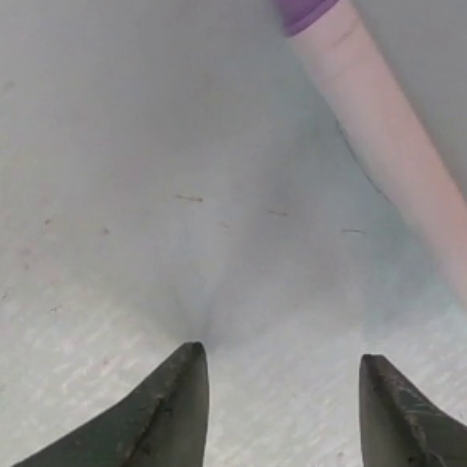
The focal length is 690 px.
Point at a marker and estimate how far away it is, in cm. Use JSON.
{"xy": [330, 39], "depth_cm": 12.9}
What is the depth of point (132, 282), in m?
0.146
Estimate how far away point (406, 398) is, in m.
0.115
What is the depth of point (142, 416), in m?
0.105
